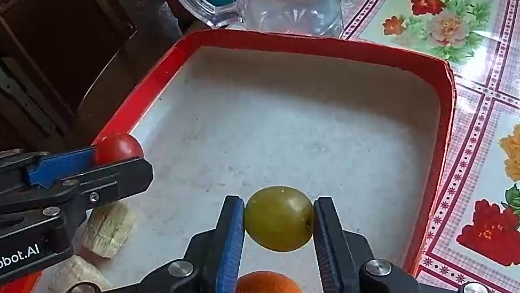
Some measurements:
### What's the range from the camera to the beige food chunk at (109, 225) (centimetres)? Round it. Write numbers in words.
Seventeen centimetres

